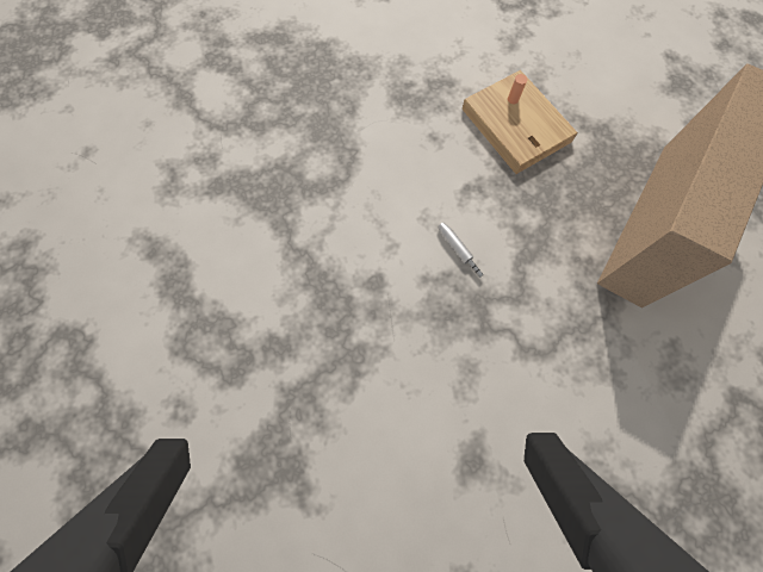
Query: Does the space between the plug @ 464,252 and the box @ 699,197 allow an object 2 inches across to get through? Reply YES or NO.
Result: YES
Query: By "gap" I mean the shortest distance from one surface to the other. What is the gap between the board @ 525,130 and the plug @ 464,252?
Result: 3 inches
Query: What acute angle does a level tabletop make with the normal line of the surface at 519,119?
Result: 90°
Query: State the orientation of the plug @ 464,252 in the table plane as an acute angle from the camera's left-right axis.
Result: 56°
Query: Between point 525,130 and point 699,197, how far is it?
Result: 5 inches
